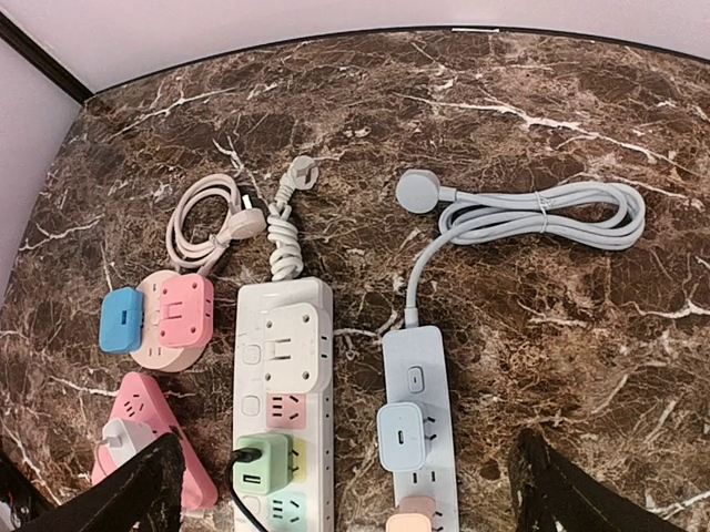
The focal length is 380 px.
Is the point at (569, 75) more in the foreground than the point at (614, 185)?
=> No
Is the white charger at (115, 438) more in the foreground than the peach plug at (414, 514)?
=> No
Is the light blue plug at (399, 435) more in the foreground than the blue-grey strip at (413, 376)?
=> Yes
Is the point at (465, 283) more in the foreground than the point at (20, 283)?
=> Yes
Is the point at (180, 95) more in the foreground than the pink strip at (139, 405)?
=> No
